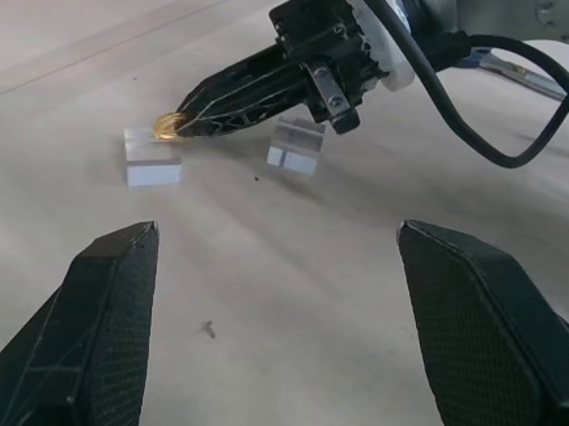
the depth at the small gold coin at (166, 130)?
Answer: 289 mm
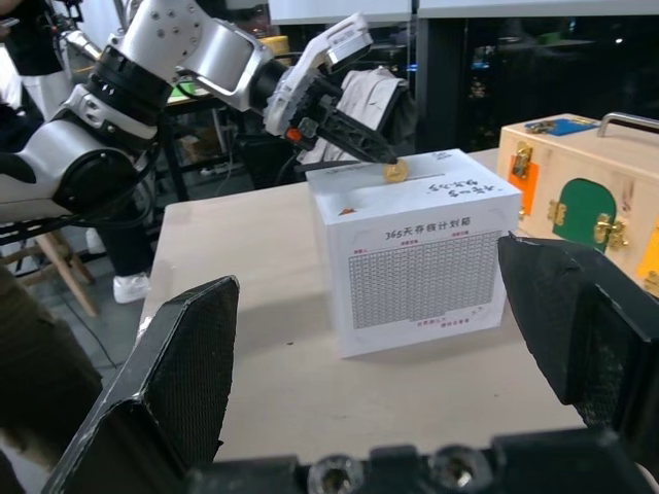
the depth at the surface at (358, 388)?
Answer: 360 mm
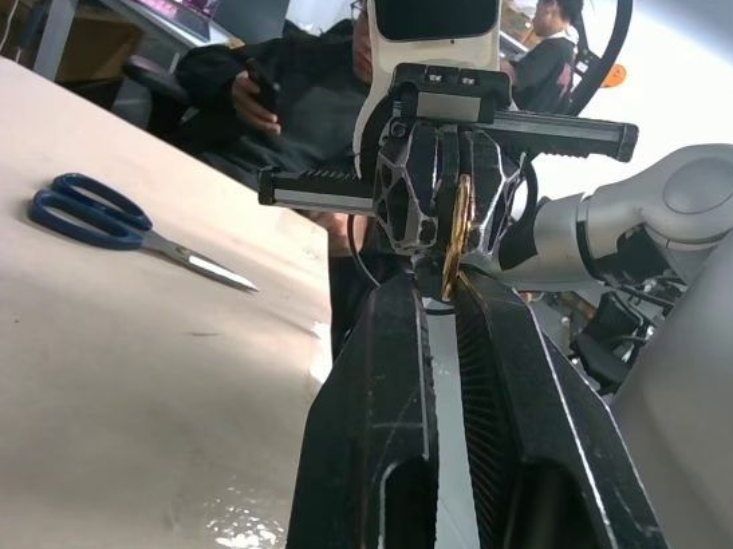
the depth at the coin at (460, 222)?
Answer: 101 mm
